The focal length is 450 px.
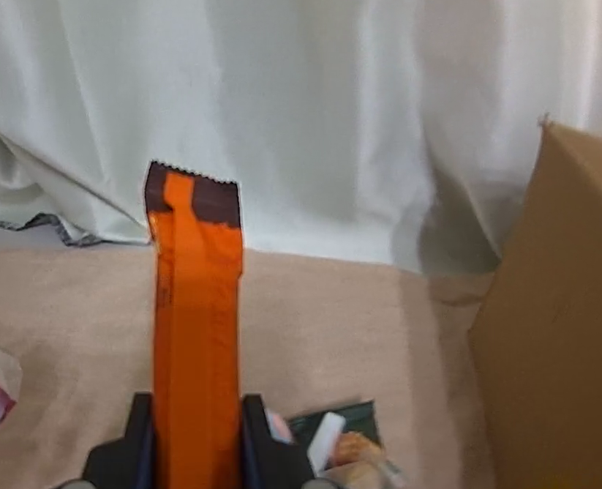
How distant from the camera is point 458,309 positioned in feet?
1.10

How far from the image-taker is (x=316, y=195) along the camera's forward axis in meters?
0.38

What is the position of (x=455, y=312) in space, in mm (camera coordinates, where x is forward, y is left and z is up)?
(331, -121, -49)

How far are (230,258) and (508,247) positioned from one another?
0.651 feet

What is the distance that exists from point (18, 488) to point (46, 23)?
0.30m

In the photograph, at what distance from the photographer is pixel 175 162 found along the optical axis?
0.35m

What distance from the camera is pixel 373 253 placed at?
39.5cm

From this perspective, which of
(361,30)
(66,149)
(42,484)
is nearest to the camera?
(42,484)

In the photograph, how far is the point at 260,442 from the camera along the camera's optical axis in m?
0.09

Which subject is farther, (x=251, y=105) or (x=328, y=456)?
(x=251, y=105)

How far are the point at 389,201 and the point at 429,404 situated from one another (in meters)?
0.18

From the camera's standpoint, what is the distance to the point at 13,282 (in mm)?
321

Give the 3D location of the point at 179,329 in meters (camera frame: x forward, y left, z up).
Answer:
(0.103, 0.029, -0.020)

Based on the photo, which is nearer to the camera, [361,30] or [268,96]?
[361,30]

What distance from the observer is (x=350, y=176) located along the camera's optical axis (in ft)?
1.19

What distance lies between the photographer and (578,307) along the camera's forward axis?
174 millimetres

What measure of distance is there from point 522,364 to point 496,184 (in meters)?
0.15

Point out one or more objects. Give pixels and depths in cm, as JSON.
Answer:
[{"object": "dark green packet", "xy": [350, 446], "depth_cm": 21.6}, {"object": "long orange snack bar", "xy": [195, 351], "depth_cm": 10.0}]
